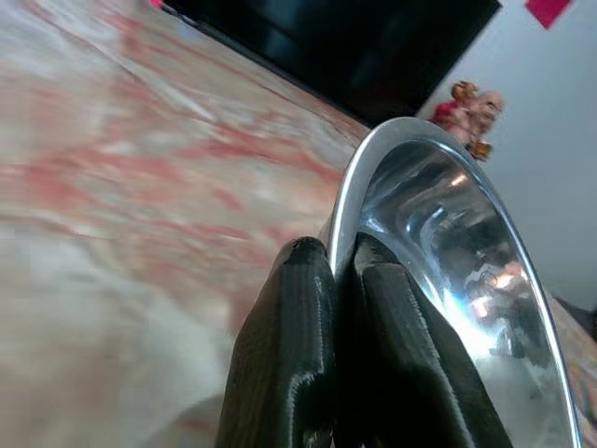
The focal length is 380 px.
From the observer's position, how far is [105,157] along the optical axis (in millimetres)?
247

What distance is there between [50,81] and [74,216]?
5.91 inches

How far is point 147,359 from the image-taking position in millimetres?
157

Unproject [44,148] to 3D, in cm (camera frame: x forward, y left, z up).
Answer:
(22.1, 15.2, 4.6)

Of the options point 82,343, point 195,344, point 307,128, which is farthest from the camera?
point 307,128

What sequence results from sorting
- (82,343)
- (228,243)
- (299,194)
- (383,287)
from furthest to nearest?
(299,194), (228,243), (82,343), (383,287)

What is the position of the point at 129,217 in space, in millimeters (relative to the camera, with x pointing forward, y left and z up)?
(215, 99, 5)

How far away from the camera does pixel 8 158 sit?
20.0cm

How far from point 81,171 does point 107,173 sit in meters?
0.01

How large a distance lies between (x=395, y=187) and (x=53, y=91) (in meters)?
0.26

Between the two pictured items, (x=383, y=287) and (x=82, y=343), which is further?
(x=82, y=343)

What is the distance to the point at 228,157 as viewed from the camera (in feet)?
1.14

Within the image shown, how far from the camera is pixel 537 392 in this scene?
18.2 centimetres

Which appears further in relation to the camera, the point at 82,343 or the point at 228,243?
the point at 228,243

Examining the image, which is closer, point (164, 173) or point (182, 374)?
point (182, 374)

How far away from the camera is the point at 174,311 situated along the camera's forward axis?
18.4 centimetres

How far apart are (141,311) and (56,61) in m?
0.26

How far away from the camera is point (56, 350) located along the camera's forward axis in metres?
0.14

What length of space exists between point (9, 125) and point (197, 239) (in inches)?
4.99

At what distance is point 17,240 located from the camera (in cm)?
16.6

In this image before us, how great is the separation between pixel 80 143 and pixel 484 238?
0.25 meters

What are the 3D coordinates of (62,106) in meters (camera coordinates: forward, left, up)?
(0.264, 0.169, 0.084)

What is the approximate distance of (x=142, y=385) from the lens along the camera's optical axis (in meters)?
0.15
